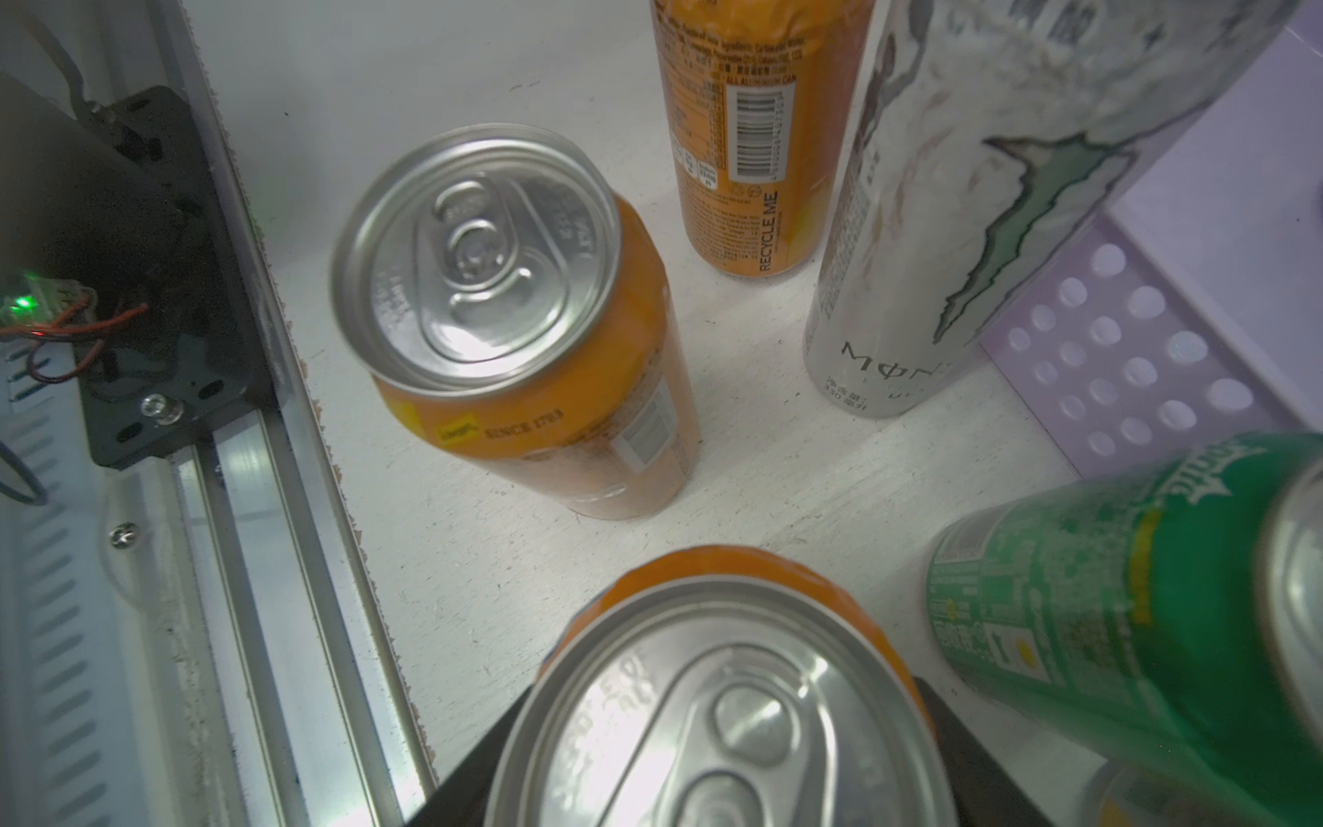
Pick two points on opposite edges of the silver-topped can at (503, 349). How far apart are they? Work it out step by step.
True size: about 5.8 cm
Edge pixels: (395, 416), (658, 255)
Size in the image = sqrt((658 - 395)^2 + (416 - 255)^2) = 308 px
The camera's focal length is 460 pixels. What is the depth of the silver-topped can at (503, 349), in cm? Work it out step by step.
Depth = focal length * true size / size in the image = 460 * 5.8 / 308 = 8.7 cm
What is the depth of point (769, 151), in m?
0.142
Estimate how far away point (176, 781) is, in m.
0.165
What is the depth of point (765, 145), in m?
0.140
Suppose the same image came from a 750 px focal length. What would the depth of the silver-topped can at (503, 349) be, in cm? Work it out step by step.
Depth = focal length * true size / size in the image = 750 * 5.8 / 308 = 14.1 cm
